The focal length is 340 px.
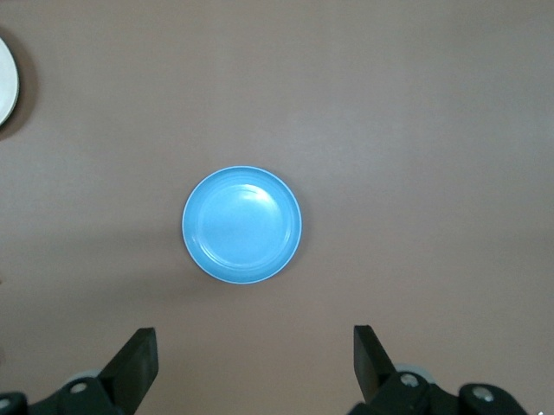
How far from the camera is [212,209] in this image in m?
0.57

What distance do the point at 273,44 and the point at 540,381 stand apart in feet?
2.58

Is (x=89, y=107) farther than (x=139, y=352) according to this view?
Yes

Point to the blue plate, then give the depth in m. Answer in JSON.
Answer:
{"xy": [241, 225], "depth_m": 0.572}

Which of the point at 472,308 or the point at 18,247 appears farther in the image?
the point at 472,308

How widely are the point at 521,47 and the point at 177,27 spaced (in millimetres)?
590

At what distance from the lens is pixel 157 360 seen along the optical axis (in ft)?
0.49

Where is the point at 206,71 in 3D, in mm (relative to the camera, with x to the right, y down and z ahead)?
(-121, -231, 559)

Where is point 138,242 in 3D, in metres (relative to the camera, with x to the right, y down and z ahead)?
(-0.242, 0.058, 0.574)

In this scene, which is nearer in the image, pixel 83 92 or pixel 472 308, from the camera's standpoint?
pixel 83 92

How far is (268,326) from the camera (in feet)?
1.95

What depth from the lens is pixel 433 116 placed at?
0.58 meters

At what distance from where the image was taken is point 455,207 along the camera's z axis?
59.2 centimetres

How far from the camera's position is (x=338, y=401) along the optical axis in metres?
0.61

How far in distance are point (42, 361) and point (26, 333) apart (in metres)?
0.06

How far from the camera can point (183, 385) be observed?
59.7 centimetres

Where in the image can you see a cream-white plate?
(4, 82)

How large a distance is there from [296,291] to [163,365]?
10.69 inches

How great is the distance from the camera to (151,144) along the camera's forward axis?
564 millimetres
